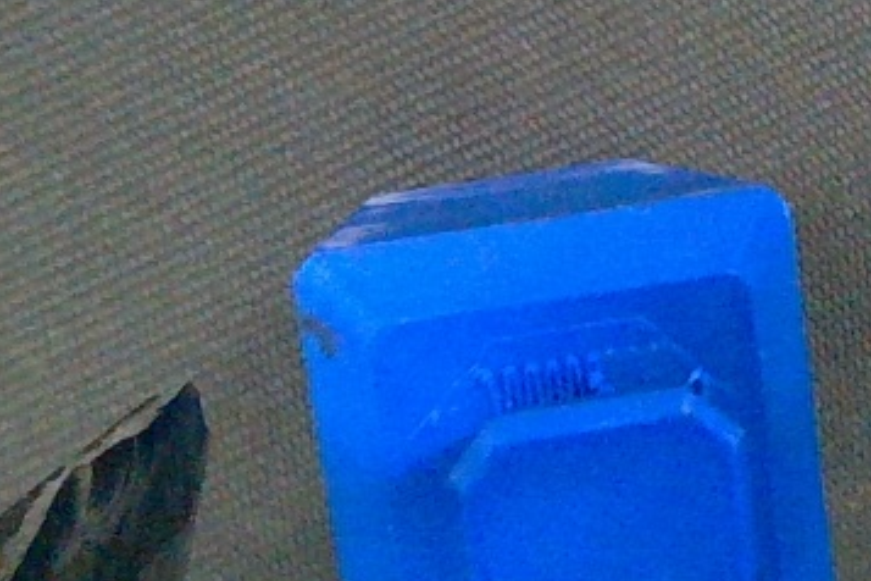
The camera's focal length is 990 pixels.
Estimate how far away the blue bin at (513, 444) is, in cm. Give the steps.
Real size ≈ 4.3 cm
Opposite edges: (326, 475), (810, 395)
Size in the image = √((810 - 326)² + (475 - 395)²) = 491 px
Distance = focal length · real size / size in the image = 990 · 4.3 / 491 = 8.7 cm
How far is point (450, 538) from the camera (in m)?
0.082
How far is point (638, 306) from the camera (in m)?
0.085
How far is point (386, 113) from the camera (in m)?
0.160
